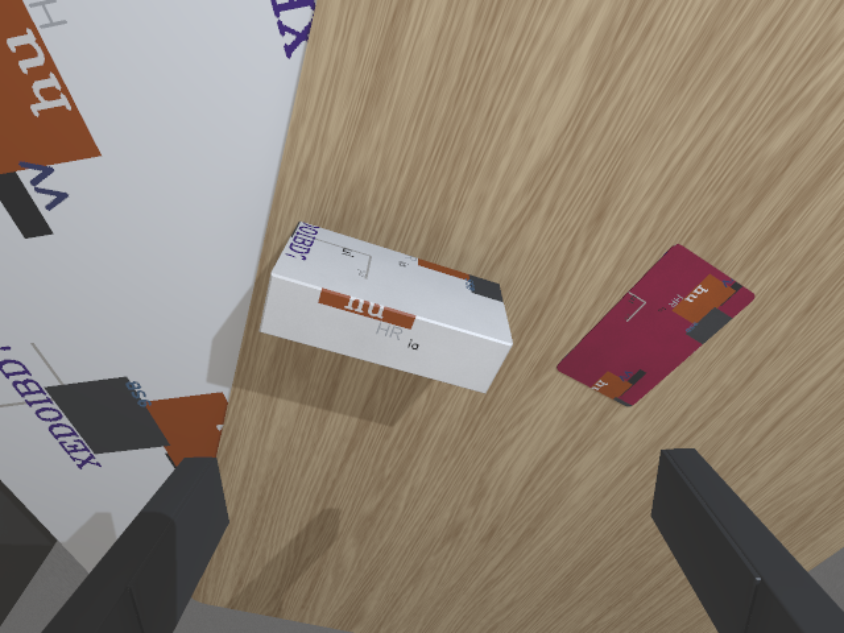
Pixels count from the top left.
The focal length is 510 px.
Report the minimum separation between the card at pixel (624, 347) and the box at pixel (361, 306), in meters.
0.050m
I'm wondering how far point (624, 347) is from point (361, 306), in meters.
0.146m
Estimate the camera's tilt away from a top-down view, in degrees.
33°
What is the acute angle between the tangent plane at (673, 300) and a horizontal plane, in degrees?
0°
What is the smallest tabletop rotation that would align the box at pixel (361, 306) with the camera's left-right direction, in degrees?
19°
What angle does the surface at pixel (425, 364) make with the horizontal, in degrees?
0°
